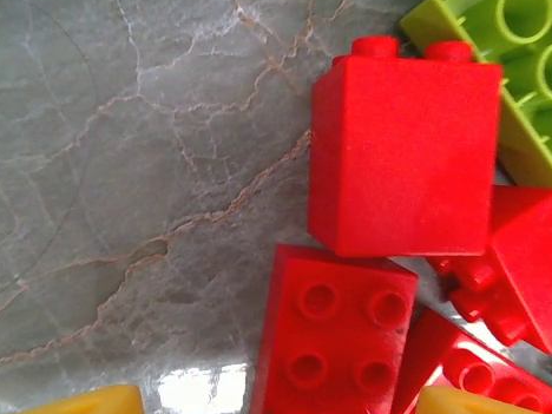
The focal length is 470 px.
Between the spot at pixel (459, 45) and the spot at pixel (106, 326), the one that lies farther from the camera is the spot at pixel (106, 326).
The spot at pixel (464, 290) sits 11.9 cm from the camera.
The camera is separated from the spot at pixel (209, 407) by 12.3 cm.
The spot at pixel (59, 365) sits 11.7 cm from the camera.
The spot at pixel (158, 191) is at a depth of 11.6 cm.
In camera coordinates, the spot at pixel (308, 278) has a depth of 10.3 cm.
The real-world distance between the spot at pixel (158, 191) and the spot at pixel (459, 45) is approximately 7.5 cm.
